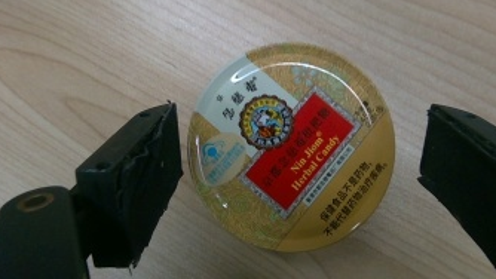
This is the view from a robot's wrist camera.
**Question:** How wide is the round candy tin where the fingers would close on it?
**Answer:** 2.6 inches

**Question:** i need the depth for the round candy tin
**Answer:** 4.1 inches

